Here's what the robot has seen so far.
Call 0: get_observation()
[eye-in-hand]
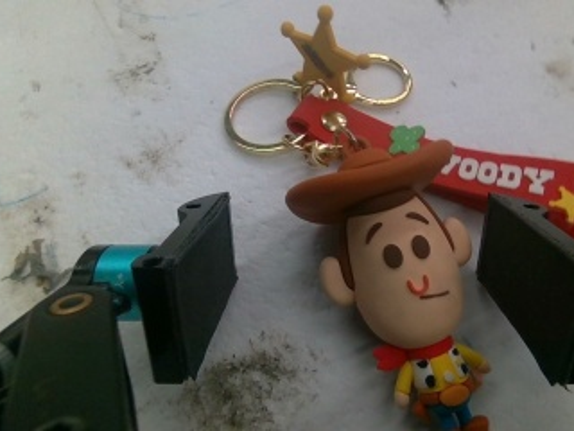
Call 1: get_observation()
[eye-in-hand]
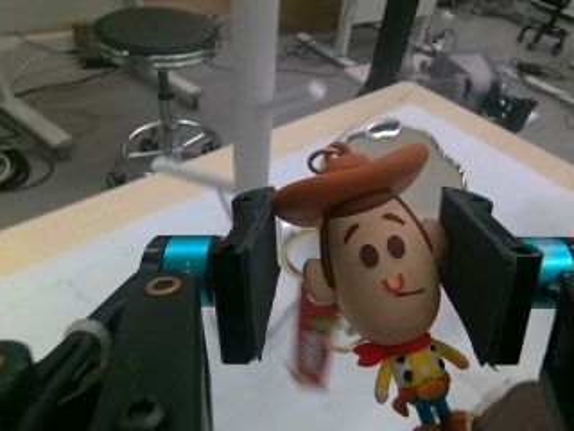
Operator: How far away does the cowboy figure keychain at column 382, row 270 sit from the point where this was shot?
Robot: 9.3 cm
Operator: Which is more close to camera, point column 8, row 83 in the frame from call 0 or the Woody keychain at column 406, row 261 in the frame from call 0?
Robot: the Woody keychain at column 406, row 261 in the frame from call 0
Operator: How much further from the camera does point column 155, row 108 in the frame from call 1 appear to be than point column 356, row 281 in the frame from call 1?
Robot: 161.6 cm
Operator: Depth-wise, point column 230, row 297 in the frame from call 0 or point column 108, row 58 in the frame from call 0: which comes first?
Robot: point column 230, row 297 in the frame from call 0
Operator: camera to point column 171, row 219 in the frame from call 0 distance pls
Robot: 11.4 cm
